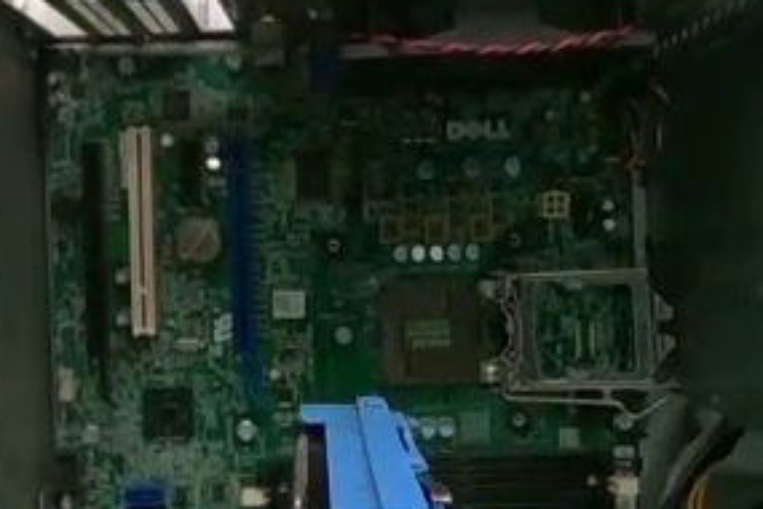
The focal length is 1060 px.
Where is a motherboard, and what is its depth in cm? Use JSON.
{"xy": [282, 237], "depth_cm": 44.2}
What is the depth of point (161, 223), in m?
0.44
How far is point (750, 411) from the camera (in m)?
0.34
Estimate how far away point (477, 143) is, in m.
0.44
